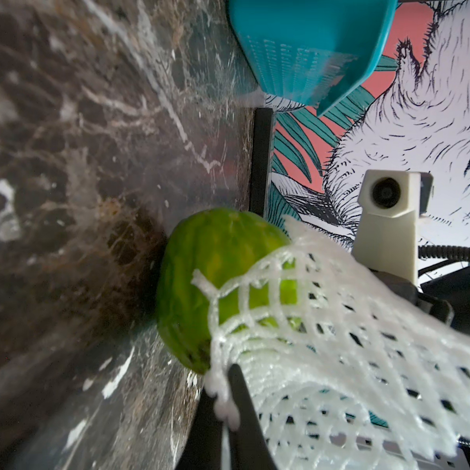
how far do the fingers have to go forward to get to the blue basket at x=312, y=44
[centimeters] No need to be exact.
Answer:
16 centimeters
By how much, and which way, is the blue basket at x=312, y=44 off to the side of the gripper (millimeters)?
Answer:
right 64 millimeters
